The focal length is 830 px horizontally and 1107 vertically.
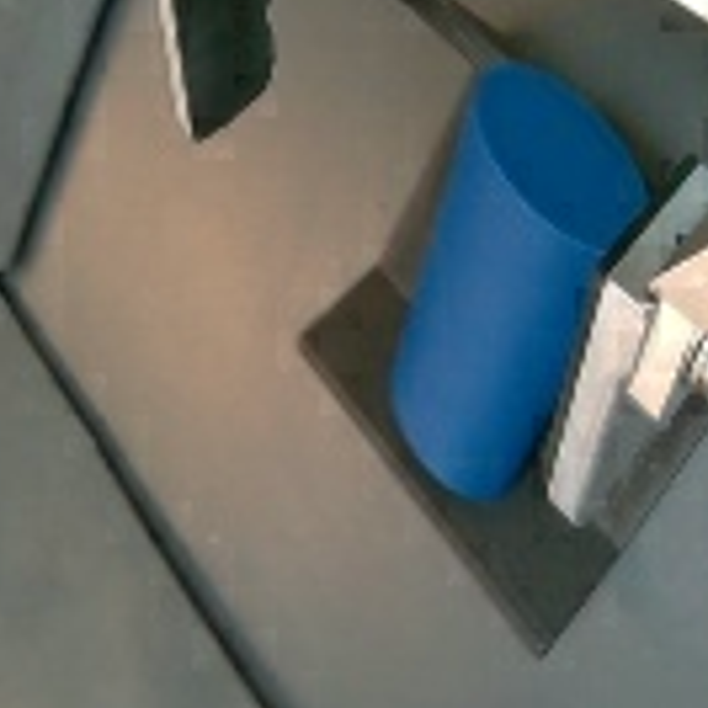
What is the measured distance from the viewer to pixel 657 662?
280 mm

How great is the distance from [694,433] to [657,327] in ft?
0.566

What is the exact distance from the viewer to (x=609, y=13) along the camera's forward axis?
281 mm

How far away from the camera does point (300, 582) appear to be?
1.163ft

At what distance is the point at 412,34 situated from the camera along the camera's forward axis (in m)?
0.317

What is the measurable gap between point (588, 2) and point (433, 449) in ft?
0.409

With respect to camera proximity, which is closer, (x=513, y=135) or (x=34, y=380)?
(x=513, y=135)

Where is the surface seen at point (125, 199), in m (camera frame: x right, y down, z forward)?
(-0.109, -0.055, 0.397)

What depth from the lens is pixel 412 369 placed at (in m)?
0.266

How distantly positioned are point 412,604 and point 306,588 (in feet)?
0.168

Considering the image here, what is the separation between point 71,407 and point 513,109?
0.934 ft

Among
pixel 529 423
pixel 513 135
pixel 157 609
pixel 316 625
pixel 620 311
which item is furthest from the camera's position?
pixel 157 609

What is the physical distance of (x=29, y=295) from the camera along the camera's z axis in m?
0.436

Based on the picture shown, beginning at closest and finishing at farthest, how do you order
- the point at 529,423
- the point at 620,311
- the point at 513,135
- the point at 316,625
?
the point at 620,311
the point at 513,135
the point at 529,423
the point at 316,625

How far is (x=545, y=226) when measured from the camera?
20.1 centimetres

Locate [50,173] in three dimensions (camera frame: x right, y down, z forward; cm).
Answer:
(-15.4, -6.8, 42.2)

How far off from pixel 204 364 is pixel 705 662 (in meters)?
0.224

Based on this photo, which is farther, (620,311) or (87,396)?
(87,396)

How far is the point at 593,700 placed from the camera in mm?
291

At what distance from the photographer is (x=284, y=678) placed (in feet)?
1.184

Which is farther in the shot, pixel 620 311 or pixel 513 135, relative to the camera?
pixel 513 135

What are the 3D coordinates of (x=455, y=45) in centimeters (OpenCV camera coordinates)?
(2.9, -6.6, 24.2)

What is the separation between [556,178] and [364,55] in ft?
0.459
